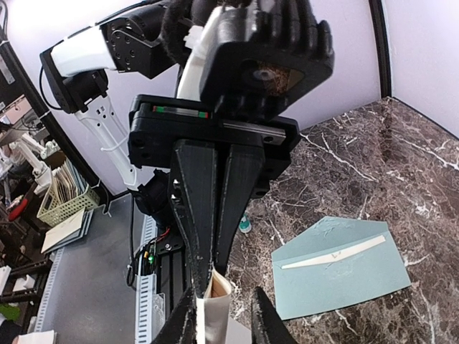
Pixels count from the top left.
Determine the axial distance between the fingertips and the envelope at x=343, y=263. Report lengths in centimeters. 19.2
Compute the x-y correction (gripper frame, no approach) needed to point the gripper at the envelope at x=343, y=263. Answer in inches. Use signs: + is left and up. [-7.7, -7.8]
